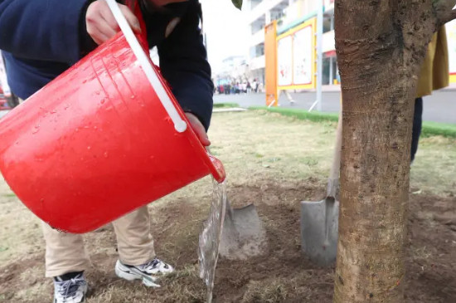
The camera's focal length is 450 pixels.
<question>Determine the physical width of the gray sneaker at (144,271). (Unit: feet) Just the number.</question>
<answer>0.3</answer>
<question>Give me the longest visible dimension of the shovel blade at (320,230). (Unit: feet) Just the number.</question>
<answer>0.9</answer>
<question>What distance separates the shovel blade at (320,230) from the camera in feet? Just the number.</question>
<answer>6.4</answer>
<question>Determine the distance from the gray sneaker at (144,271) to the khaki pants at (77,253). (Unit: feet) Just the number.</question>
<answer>1.0</answer>
